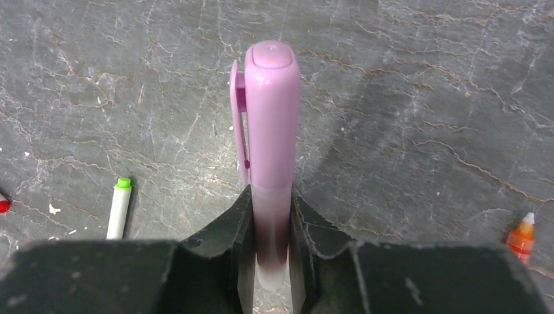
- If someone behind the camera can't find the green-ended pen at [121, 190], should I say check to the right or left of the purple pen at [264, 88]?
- Left
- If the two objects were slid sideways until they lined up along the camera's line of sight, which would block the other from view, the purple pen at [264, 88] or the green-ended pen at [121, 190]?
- The purple pen
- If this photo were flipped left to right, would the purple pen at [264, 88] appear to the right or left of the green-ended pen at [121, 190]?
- Left
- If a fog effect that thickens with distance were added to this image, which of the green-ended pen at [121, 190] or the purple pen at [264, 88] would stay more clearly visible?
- The purple pen
